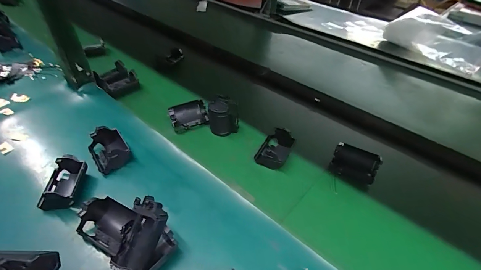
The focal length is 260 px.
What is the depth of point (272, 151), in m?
0.44
